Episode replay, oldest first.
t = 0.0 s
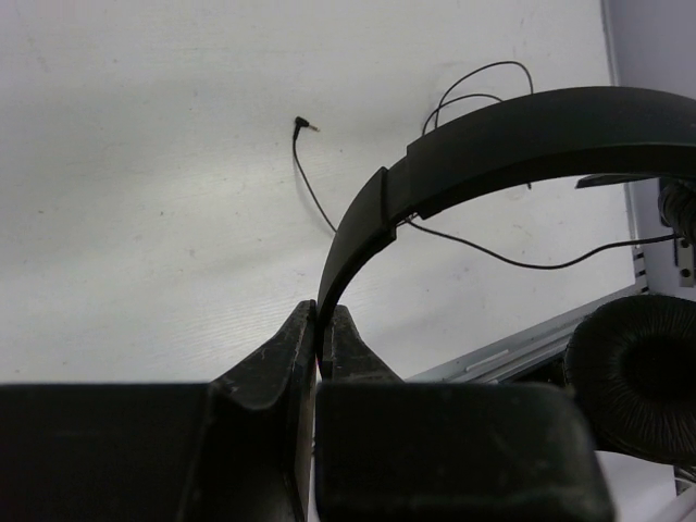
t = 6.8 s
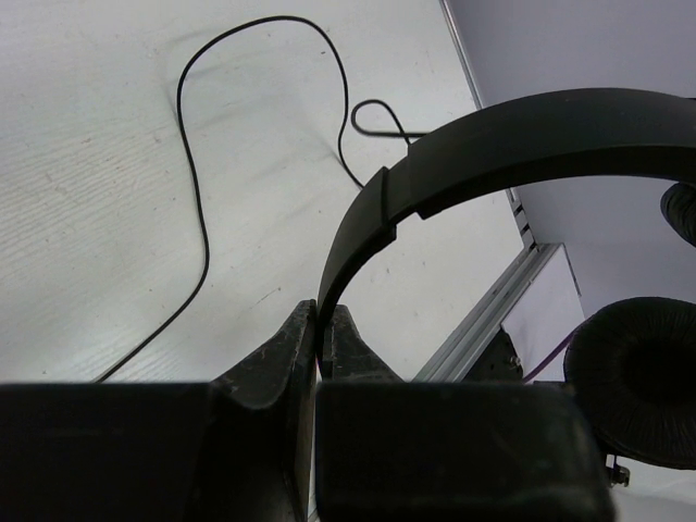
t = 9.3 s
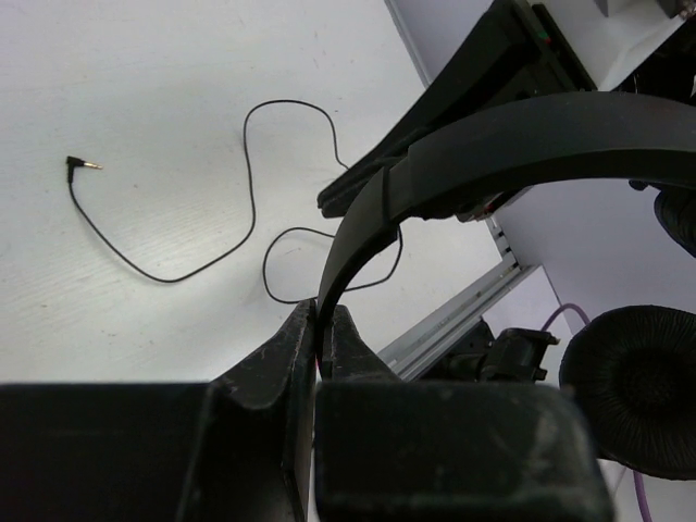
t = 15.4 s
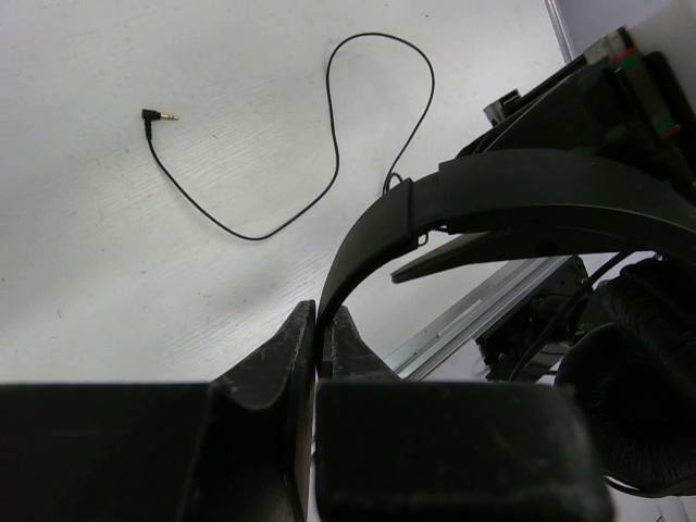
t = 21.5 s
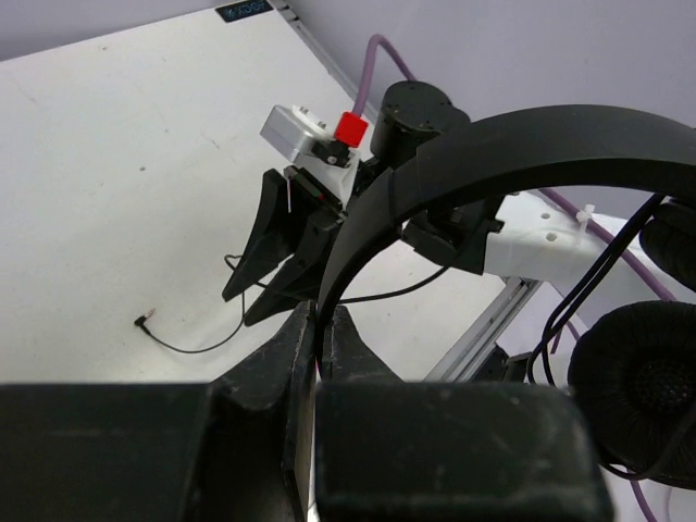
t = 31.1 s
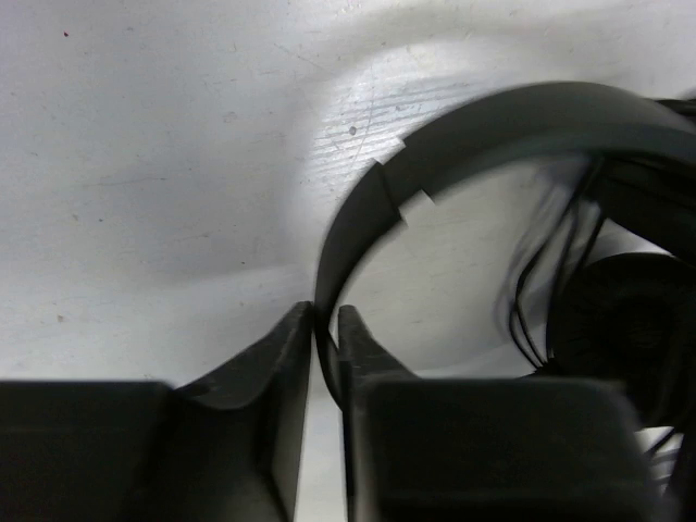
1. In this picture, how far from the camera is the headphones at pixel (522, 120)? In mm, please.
96
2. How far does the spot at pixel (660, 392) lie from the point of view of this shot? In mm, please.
163
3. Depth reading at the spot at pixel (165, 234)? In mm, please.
155
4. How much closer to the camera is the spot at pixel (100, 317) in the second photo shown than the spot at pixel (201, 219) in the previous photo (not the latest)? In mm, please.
342
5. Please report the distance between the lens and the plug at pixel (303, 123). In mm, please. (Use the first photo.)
444
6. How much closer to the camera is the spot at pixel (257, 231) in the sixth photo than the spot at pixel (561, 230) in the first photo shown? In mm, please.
446
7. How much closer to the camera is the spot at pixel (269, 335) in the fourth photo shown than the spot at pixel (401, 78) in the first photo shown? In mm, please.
90
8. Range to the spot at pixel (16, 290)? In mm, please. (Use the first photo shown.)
352
